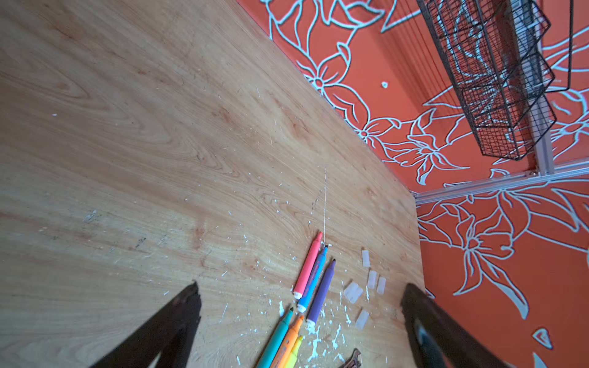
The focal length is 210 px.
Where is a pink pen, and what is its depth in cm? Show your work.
Location: (303, 277)
Endpoints: (295, 298), (322, 232)
Apparent size = √((322 - 295)² + (298 - 232)²) = 71 px
Actual size ≈ 12.3 cm
Distance = focal length × actual size / apparent size = 210 × 12.3 / 71 = 36.4 cm
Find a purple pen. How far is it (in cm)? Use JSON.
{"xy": [326, 281], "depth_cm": 38.8}
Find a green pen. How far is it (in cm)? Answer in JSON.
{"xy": [268, 354], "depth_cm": 27.7}
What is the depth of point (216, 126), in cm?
32.3
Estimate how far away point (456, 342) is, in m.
0.060
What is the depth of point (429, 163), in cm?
76.4
